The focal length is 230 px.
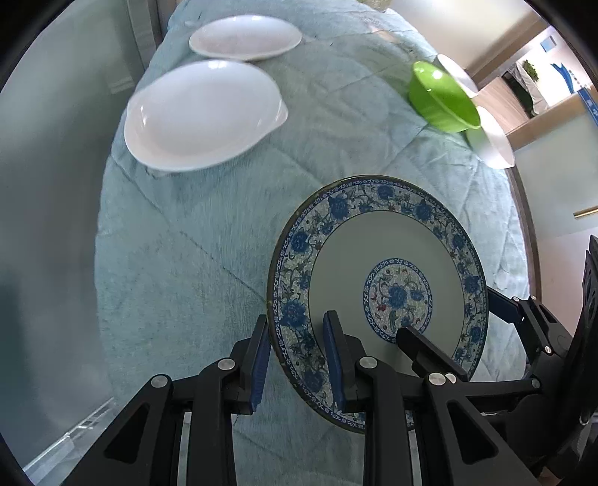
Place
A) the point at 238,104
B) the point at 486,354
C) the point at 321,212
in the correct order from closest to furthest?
the point at 321,212, the point at 238,104, the point at 486,354

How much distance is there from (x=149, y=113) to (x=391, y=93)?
11.54 inches

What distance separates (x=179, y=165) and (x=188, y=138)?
31 mm

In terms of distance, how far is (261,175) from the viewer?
179 mm

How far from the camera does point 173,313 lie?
0.495 ft

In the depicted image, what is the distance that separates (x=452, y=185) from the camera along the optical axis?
23.0 cm

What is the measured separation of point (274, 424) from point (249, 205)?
18.0cm

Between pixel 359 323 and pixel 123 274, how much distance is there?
179 mm

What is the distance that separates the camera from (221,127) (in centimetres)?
17.5

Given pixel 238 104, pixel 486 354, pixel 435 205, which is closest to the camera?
pixel 435 205

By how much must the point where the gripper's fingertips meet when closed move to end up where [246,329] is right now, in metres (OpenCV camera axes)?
(-0.038, 0.017, 0.031)

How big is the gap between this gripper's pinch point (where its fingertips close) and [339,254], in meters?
0.048

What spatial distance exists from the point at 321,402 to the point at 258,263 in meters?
0.107

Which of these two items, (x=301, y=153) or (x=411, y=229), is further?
(x=301, y=153)

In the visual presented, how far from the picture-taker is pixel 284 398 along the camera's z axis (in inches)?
6.28

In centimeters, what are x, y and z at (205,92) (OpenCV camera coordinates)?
(-9.6, -17.3, 17.6)

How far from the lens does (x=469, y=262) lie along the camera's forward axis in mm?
158

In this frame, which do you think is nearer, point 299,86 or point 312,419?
point 312,419

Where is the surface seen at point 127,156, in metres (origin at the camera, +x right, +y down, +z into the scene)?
(-0.157, -0.096, 0.152)

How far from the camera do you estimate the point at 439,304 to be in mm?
149

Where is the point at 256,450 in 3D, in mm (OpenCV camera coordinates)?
(-36, 165, 147)

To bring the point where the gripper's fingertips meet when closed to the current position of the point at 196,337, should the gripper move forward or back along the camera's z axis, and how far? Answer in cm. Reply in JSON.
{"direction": "forward", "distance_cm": 2.2}

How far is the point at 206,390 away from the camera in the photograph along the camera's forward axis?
0.202 feet

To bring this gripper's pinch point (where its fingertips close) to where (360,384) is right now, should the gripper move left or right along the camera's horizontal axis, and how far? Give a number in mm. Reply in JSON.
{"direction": "right", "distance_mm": 22}

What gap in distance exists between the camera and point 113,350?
13.3 cm

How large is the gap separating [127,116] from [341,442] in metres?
0.378

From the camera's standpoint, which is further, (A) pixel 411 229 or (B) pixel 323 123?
(B) pixel 323 123
